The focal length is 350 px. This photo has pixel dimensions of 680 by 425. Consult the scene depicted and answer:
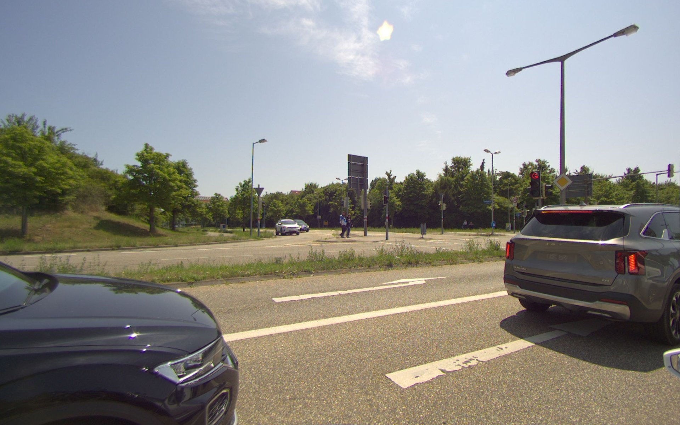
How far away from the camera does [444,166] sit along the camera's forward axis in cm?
6783

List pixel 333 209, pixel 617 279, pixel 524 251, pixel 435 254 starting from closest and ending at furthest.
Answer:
pixel 617 279
pixel 524 251
pixel 435 254
pixel 333 209

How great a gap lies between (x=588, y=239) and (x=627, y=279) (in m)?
0.59

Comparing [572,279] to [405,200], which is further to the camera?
[405,200]

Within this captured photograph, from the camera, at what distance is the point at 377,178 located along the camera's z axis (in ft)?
236

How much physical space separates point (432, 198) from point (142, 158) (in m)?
45.5

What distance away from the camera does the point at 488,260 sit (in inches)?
465

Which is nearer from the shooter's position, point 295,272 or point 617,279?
point 617,279

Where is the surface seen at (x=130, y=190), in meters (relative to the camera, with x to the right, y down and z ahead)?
(-16.16, -1.82, 26.51)

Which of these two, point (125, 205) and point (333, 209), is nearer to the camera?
point (125, 205)

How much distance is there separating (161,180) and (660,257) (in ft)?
101

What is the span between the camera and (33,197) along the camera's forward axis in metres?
21.4

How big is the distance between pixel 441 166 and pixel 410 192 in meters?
12.0

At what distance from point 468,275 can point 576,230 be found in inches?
177

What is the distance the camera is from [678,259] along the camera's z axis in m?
4.38

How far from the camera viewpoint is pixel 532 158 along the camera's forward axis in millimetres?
66234

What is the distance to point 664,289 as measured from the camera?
4203 mm

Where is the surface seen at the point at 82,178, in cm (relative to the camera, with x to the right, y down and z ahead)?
(-2190, -297, 2936)

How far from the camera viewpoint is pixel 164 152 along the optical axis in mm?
28718

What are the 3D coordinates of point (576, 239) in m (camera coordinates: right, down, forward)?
(2.94, 0.30, 4.38)

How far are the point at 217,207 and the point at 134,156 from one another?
23270 mm

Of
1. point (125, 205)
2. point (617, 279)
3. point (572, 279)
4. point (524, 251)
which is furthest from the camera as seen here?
point (125, 205)

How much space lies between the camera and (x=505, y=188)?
201 feet
